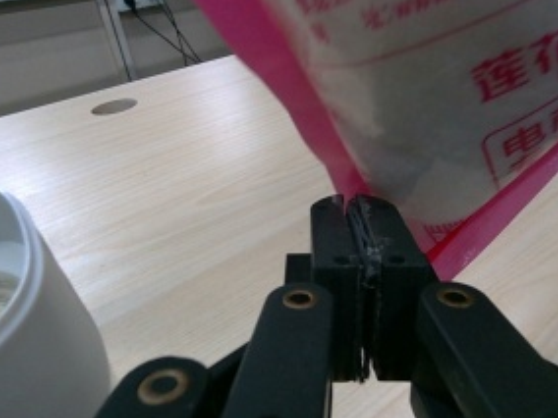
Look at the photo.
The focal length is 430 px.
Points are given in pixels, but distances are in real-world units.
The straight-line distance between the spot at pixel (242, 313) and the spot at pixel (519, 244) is 15 cm.
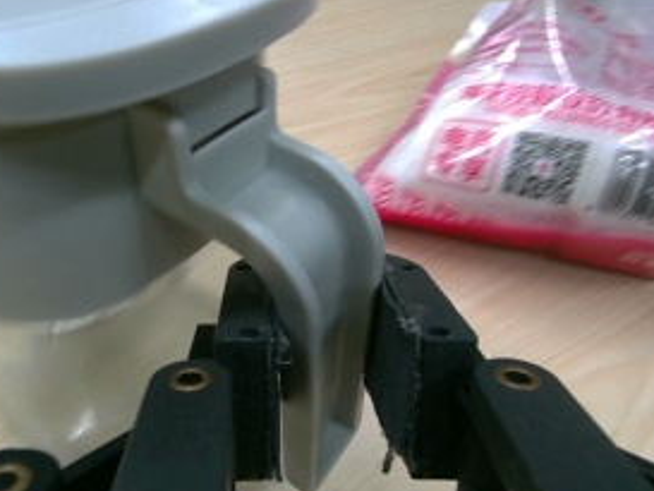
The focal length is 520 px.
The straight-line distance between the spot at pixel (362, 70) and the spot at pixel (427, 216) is 17 cm.
